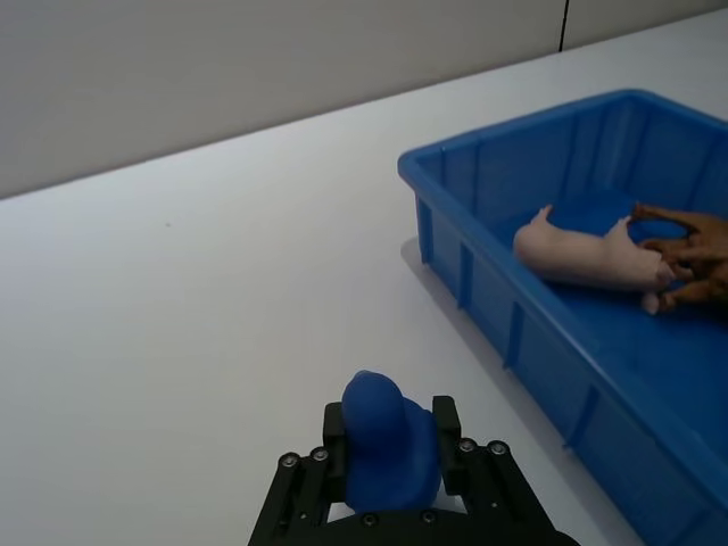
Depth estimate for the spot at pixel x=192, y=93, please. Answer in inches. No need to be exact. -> 17 inches.
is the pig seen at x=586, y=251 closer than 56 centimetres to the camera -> yes
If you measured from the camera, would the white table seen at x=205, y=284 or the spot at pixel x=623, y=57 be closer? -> The white table seen at x=205, y=284.
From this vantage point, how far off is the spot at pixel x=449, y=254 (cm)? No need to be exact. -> Its depth is about 25 centimetres.
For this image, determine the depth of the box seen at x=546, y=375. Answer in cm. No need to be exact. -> It's 19 centimetres away.
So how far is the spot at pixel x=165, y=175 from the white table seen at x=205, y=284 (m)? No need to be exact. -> I get 0.17 metres.
